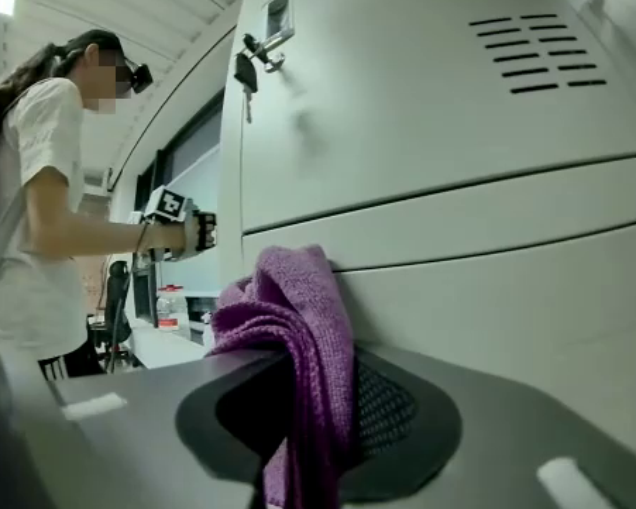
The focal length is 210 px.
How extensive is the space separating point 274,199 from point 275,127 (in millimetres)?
55

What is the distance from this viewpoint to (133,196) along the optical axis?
279.5 centimetres

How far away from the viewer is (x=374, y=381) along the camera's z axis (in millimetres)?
77

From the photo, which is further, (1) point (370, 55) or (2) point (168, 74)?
(2) point (168, 74)

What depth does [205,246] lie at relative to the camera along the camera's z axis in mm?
474

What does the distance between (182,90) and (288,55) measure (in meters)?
2.364

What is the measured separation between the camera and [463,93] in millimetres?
78

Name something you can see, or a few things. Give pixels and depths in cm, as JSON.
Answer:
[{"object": "cloth", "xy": [298, 329], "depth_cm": 9.2}, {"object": "door", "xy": [512, 288], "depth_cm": 7.4}]

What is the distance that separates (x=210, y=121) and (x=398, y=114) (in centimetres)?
238.2

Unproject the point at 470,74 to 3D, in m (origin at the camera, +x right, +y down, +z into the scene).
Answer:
(0.081, -0.095, 0.075)

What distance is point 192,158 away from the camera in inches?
76.16

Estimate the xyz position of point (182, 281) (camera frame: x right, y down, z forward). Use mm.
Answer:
(-1372, 288, 1985)

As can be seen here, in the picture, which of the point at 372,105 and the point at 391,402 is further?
the point at 372,105

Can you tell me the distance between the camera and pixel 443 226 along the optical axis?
0.089 metres

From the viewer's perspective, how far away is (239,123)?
0.160 m

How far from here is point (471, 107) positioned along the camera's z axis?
3.05 inches

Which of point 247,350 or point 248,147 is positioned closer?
point 247,350

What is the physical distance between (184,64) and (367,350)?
253.7 cm
